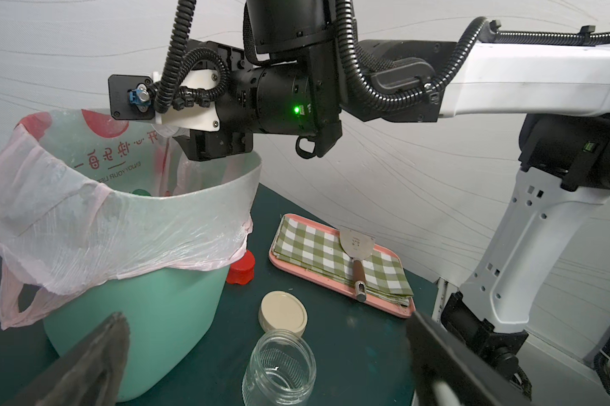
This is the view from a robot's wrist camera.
Prompt: how far ahead along the gripper direction is the loose red lid at column 240, row 270
No need to be exact.
Response: roughly 31cm

Prompt: Relative to the hand, does the loose red lid at column 240, row 270 fall on the left or right?
Response: left

